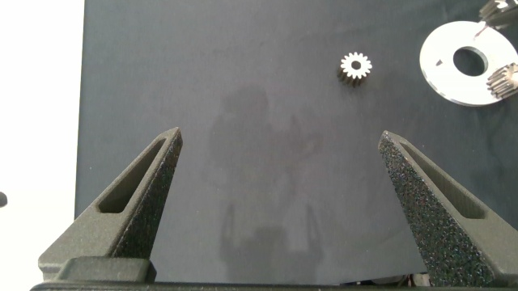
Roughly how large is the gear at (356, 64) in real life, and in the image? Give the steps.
True size ≈ 4.4 cm
Endpoints: (346, 82), (363, 54)
Size in pixels = √((363 - 346)² + (82 - 54)²) = 33 px
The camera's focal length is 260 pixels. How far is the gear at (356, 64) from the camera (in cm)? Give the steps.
Distance = focal length · true size / size in pixels = 260 · 4.4 / 33 = 34.7 cm
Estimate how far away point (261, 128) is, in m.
0.377
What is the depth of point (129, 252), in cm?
7.3
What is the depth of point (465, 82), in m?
0.375
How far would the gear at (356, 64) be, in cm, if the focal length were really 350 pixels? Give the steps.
Distance = focal length · true size / size in pixels = 350 · 4.4 / 33 = 46.7 cm
